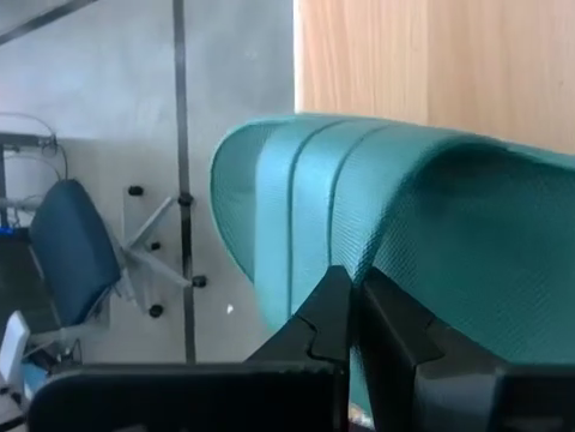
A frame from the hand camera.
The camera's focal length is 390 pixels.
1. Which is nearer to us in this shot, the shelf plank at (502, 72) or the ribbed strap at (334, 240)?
In the depth comparison of the shelf plank at (502, 72) and the ribbed strap at (334, 240), the closer one is the ribbed strap.
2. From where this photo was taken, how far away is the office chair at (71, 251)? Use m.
The image puts the office chair at (71, 251) at a depth of 1.61 meters.
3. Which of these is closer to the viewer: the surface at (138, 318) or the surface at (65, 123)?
Looking at the surface at (138, 318) and the surface at (65, 123), what sits nearer the lens is the surface at (138, 318).
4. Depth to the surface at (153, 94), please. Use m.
The distance between the lens and the surface at (153, 94) is 2.04 meters.
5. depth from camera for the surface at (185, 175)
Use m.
The camera sees the surface at (185, 175) at a depth of 1.93 meters.
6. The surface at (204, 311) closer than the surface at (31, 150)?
yes
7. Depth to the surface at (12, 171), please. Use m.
The image puts the surface at (12, 171) at a depth of 2.77 meters.
